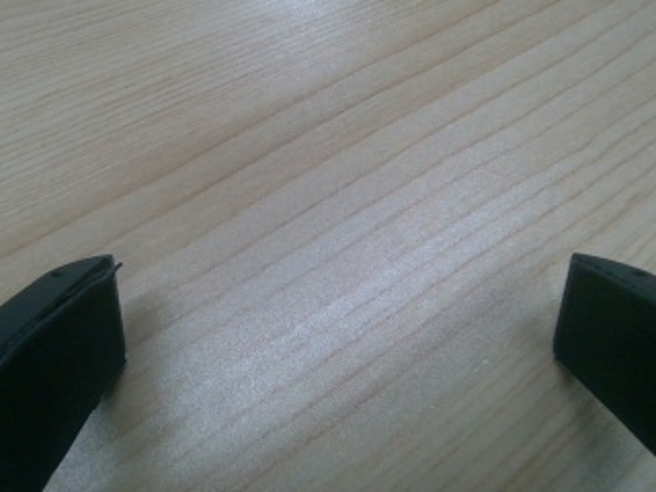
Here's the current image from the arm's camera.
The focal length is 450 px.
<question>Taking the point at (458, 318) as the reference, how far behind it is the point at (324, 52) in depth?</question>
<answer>3.5 centimeters, approximately.</answer>
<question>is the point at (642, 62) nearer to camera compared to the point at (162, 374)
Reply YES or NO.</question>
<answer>NO.</answer>
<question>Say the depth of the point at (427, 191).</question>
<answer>It's roughly 11.6 centimeters from the lens.</answer>
